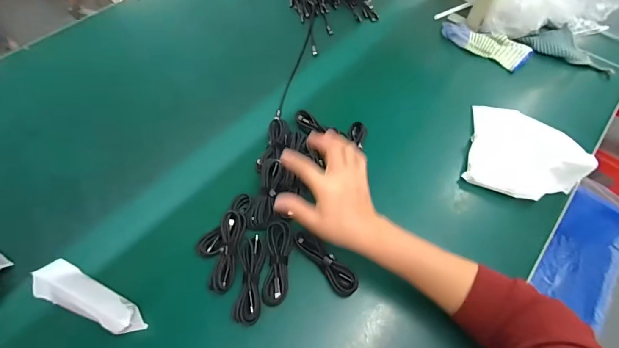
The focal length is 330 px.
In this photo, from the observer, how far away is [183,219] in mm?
547

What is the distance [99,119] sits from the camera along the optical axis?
24.74 inches

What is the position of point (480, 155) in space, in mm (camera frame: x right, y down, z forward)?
(289, -32, 564)

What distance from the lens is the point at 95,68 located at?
26.59 inches

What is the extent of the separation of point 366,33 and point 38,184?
2.316 ft

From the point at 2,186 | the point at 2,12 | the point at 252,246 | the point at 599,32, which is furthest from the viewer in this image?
the point at 2,12

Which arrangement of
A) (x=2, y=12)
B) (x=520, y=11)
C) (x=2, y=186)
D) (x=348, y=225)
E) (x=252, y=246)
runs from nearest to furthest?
(x=348, y=225) → (x=252, y=246) → (x=2, y=186) → (x=520, y=11) → (x=2, y=12)

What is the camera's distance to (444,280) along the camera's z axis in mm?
380

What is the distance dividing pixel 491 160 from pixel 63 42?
2.880 ft

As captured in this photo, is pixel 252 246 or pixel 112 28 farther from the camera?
pixel 112 28

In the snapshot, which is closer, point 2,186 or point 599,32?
point 2,186

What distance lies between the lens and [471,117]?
2.092ft

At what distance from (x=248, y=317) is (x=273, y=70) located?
0.49 meters

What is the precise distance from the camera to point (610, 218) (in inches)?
44.70

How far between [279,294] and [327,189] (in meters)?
0.16

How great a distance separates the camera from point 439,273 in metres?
0.38

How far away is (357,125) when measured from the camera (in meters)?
0.59

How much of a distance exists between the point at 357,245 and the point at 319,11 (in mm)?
610

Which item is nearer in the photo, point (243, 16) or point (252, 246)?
point (252, 246)

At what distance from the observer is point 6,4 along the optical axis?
6.145ft

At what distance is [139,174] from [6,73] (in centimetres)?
35.7

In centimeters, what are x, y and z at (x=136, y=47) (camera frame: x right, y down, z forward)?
(-37.0, -27.2, 71.4)

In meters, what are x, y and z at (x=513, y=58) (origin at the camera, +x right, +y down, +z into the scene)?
(0.432, -0.245, 0.705)
